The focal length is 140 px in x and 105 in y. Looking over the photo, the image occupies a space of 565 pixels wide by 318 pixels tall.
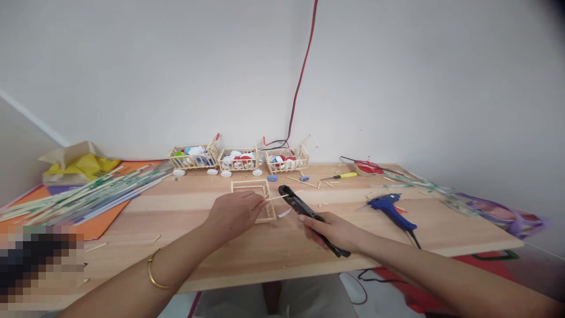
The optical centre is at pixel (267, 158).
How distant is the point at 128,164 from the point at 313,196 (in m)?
0.604

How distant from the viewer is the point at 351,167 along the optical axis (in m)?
0.571

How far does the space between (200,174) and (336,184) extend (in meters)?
0.447

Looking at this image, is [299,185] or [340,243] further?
[299,185]

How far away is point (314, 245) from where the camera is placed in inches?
11.51

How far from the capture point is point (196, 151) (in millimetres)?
408

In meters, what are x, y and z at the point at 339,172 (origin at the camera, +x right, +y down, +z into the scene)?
(0.271, 0.068, 0.530)

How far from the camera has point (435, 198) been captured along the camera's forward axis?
0.463 metres

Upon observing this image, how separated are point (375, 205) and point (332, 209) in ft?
0.407

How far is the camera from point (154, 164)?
46.1cm

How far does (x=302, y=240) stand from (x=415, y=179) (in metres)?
0.557

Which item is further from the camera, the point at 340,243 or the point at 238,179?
the point at 238,179

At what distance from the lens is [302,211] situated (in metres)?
0.290

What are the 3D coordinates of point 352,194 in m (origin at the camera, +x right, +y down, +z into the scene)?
(0.262, 0.147, 0.435)

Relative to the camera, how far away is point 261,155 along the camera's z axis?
0.499 metres

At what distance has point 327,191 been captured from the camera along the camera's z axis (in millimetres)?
438

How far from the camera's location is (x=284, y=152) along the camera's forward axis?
0.488m

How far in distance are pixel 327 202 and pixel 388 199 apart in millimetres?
176

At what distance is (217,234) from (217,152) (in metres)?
0.290

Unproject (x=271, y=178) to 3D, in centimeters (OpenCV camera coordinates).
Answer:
(0.9, 8.2, 44.4)
